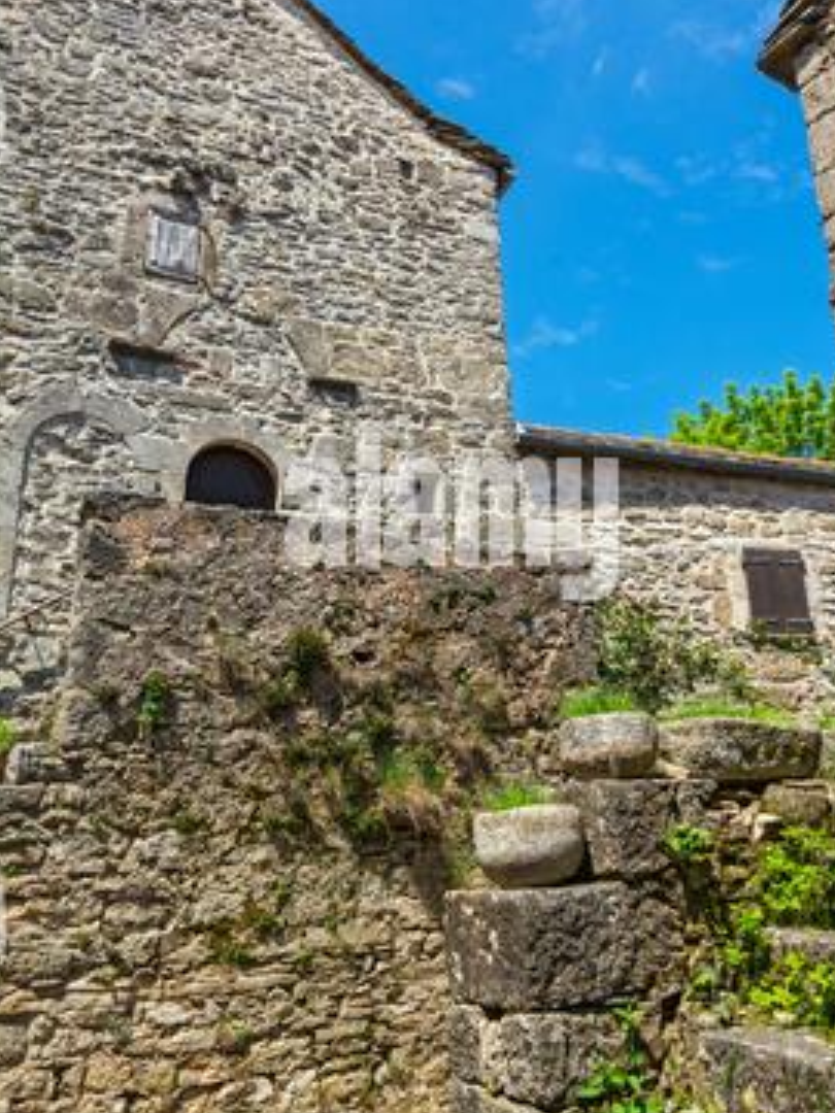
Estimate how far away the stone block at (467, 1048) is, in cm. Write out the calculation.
Endpoints: (468, 1007), (463, 1079)
Physical size ≈ 24.4 cm
Size in the image = sqrt((468 - 463)^2 + (1079 - 1007)^2) = 72 px
Focal length ≈ 930 px
Depth = focal length * physical size / size in the image = 930 * 24.4 / 72 = 315.2 cm
